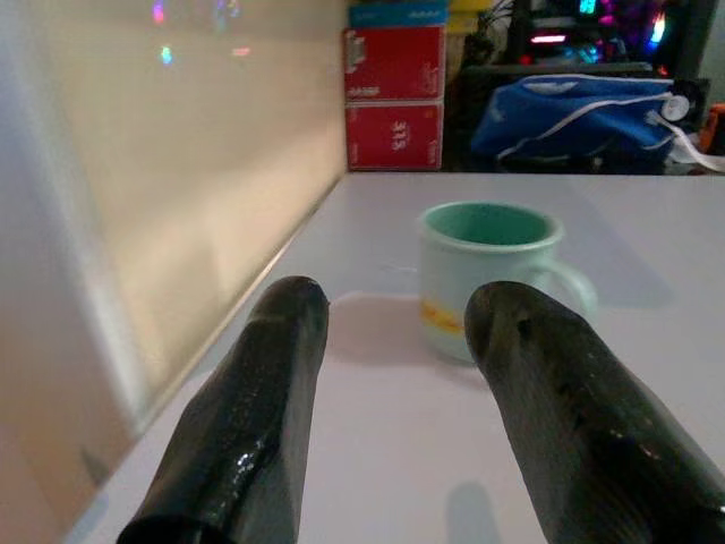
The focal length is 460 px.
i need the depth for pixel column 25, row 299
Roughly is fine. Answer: Estimated at 7 inches.
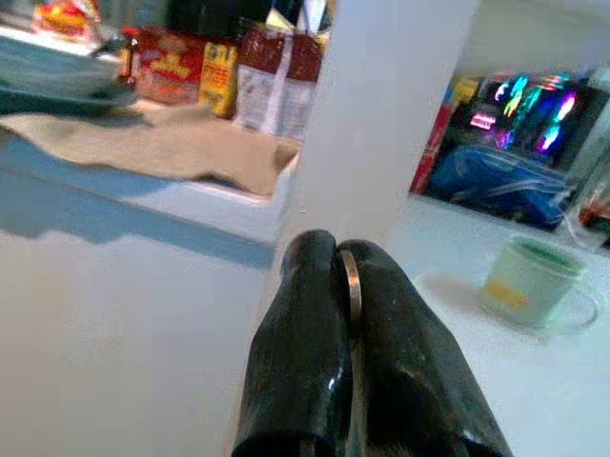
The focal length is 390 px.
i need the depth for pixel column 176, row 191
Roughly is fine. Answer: Estimated at 13 inches.
